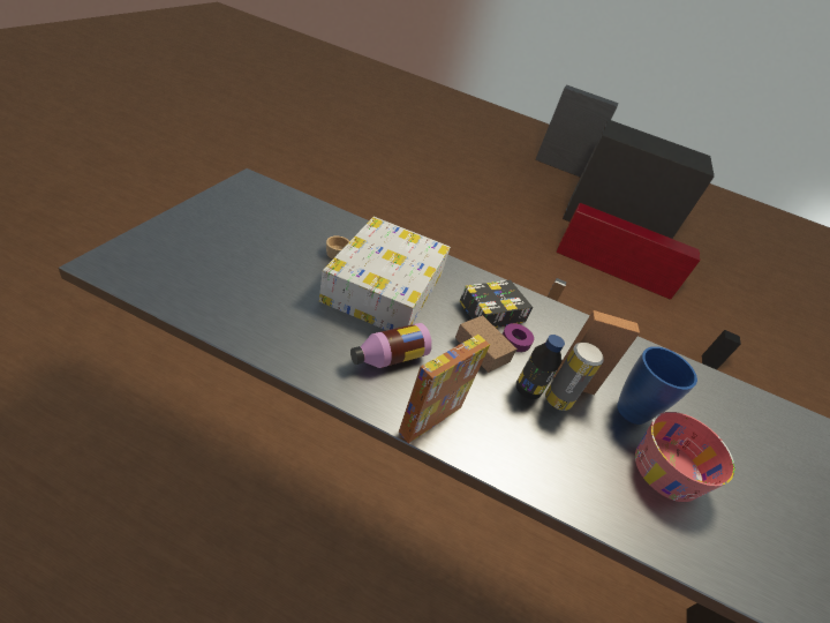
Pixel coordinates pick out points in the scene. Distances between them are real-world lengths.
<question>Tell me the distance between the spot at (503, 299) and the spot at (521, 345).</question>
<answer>~11.2cm.</answer>
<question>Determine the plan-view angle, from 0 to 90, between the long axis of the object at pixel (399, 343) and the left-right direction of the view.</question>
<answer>~29 degrees.</answer>
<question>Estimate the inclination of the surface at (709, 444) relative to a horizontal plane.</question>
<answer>~82 degrees.</answer>
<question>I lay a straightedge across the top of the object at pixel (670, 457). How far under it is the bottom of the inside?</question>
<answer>~6.7cm.</answer>
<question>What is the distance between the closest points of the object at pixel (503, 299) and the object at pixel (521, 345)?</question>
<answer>~1.2cm.</answer>
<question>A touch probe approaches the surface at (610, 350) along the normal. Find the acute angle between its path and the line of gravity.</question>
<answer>~90 degrees.</answer>
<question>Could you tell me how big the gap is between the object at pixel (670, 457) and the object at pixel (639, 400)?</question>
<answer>~0.9cm.</answer>
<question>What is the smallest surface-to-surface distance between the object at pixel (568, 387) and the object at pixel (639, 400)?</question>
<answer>~7.7cm.</answer>
